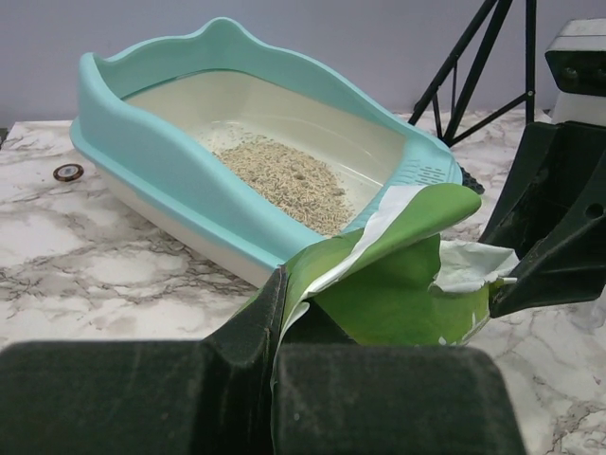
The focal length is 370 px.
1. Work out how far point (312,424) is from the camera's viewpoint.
The camera is 30 mm from point (312,424).
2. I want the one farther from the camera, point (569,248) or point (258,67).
Point (258,67) is further.
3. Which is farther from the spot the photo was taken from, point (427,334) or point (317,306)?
Farther: point (427,334)
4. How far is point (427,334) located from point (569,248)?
Looks like 115 mm.
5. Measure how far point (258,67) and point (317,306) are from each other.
Looks like 579 mm.
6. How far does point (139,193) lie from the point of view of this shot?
The depth is 402 mm.
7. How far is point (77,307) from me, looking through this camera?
Roughly 397 mm from the viewpoint.
